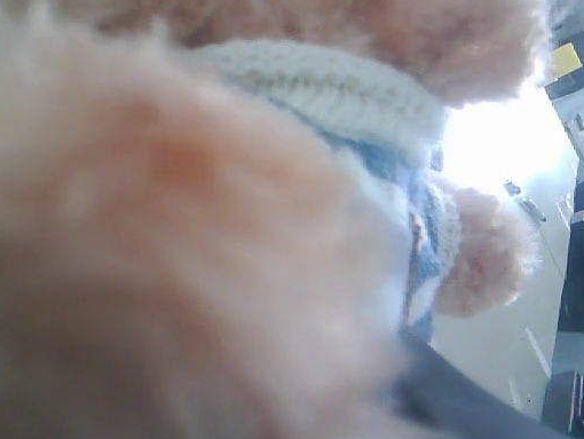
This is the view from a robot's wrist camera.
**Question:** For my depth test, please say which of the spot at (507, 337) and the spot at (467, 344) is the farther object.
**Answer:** spot at (507, 337)

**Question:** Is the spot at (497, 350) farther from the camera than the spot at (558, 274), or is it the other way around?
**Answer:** spot at (558, 274)

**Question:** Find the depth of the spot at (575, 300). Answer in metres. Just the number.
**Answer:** 1.134

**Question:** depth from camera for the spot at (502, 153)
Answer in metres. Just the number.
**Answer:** 0.819

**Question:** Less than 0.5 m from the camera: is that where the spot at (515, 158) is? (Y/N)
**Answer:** N

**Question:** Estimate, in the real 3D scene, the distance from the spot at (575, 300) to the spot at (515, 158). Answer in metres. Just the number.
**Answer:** 0.408

